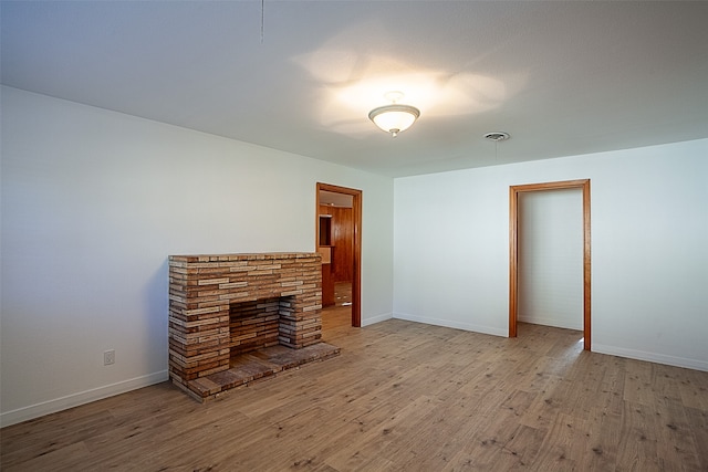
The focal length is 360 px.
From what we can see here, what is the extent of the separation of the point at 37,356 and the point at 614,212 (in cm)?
564

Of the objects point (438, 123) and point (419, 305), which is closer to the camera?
point (438, 123)

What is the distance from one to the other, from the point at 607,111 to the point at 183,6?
3063 mm

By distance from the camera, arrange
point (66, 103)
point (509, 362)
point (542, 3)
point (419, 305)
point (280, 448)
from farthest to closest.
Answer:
point (419, 305)
point (509, 362)
point (66, 103)
point (280, 448)
point (542, 3)

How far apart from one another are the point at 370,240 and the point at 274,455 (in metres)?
3.73

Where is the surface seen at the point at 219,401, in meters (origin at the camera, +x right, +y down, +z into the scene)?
(-1.06, 1.31, 2.83)

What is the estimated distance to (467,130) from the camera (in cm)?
340

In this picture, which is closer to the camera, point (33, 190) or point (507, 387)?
point (33, 190)

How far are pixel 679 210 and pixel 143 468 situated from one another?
5.16 metres

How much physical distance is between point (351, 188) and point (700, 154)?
391 cm

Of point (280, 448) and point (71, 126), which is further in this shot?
point (71, 126)

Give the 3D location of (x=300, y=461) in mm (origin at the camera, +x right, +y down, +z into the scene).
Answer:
(-313, 1318, 2094)

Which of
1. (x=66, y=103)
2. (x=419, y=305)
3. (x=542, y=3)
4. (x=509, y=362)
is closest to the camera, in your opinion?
(x=542, y=3)

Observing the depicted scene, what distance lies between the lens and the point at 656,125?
3203 millimetres

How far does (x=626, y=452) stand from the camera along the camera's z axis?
2.20m

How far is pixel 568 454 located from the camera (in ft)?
7.12

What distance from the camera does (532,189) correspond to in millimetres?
4711

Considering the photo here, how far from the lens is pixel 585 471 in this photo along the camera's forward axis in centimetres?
201

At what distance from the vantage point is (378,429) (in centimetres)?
246

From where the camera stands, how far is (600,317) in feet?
13.8

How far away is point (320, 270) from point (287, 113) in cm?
184

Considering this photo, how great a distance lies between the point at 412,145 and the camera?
13.0 ft

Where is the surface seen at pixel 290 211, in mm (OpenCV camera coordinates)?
(-780, -299, 4398)
